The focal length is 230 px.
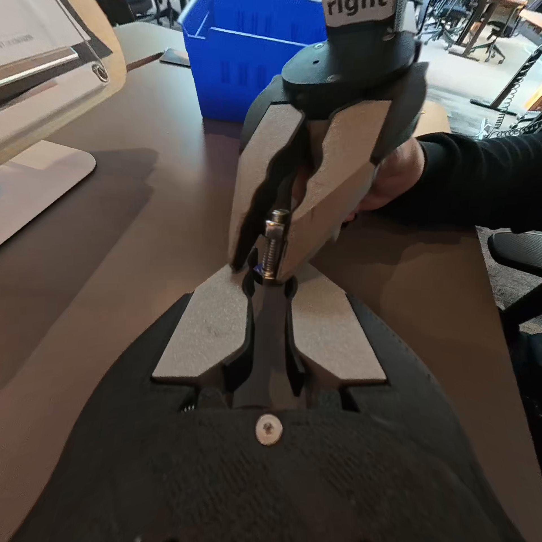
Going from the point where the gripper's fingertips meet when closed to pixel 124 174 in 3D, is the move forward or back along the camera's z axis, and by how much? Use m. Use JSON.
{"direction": "forward", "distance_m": 0.101}

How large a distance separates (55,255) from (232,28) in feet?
1.53

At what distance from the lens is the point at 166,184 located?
25.4cm

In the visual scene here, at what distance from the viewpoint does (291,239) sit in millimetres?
94

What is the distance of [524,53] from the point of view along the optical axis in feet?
13.52

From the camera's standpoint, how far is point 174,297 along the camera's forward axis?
0.18 m

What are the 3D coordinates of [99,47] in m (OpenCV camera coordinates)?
(-0.149, -0.194, 0.197)

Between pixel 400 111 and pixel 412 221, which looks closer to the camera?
pixel 400 111

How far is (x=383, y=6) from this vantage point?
0.12m

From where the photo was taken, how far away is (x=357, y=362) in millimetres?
68

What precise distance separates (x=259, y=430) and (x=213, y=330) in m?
0.04

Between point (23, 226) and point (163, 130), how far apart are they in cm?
20.2

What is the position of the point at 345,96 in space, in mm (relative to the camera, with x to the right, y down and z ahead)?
(41, -95, 124)

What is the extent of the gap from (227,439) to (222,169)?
0.942 ft

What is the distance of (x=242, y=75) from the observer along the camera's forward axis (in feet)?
0.95

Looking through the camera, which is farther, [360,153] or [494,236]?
[494,236]

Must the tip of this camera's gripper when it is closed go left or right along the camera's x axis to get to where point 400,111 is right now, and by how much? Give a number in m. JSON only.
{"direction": "right", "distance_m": 0.060}

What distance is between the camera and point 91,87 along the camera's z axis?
0.17 m

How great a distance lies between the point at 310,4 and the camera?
373mm

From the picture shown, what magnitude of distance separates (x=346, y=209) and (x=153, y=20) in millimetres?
3202

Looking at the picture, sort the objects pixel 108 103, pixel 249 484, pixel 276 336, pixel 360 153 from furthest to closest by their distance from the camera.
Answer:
1. pixel 108 103
2. pixel 276 336
3. pixel 360 153
4. pixel 249 484

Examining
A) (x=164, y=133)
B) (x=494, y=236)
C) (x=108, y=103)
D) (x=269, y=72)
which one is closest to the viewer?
(x=269, y=72)

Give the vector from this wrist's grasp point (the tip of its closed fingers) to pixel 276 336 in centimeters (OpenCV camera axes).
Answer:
(0.5, 6.6, 2.3)

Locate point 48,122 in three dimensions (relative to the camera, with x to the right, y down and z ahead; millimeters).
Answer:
(-151, -101, 154)

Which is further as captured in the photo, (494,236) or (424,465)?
(494,236)

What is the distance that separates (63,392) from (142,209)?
164 millimetres

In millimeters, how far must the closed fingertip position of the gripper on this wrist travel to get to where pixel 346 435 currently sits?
116
